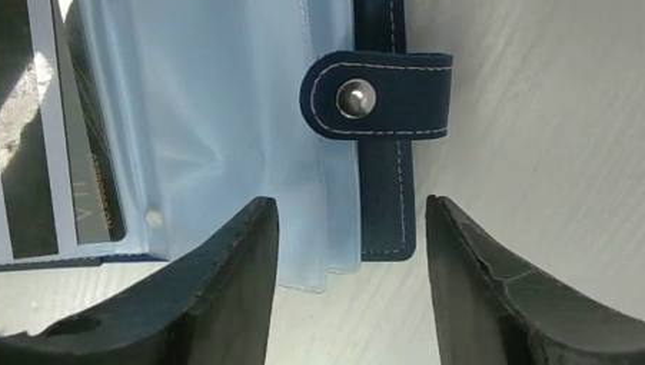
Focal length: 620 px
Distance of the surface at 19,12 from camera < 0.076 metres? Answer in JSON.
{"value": false}
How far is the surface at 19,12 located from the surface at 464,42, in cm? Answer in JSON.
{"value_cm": 12}
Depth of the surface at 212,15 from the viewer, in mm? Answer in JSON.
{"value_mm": 160}
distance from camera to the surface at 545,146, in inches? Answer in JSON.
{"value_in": 7}
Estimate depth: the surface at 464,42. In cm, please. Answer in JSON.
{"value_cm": 17}
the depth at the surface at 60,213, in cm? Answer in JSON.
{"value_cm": 20}
